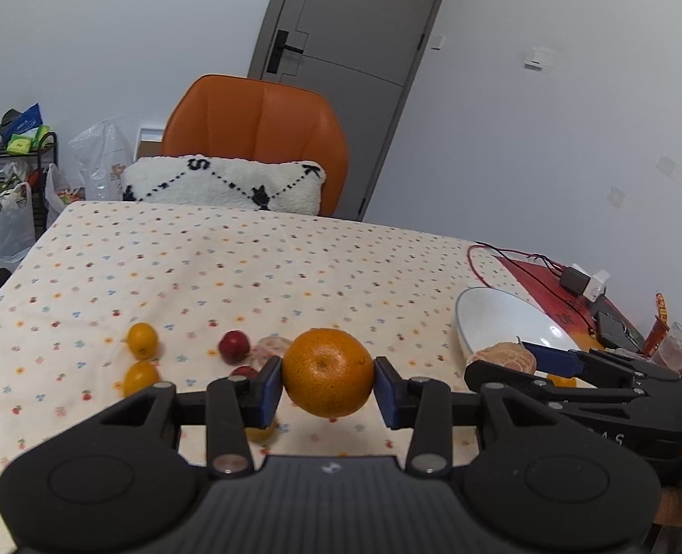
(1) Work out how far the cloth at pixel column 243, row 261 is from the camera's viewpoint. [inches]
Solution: Estimated at 13.9 inches.
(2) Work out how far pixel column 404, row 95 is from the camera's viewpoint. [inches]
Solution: Estimated at 68.7 inches.
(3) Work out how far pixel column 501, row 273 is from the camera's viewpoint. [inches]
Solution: Estimated at 21.9 inches.
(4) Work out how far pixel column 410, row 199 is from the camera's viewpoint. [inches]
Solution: Estimated at 67.4 inches.
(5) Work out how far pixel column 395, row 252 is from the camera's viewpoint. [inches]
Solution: Estimated at 19.2 inches.
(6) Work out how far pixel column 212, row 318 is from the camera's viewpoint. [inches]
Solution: Estimated at 10.7 inches.
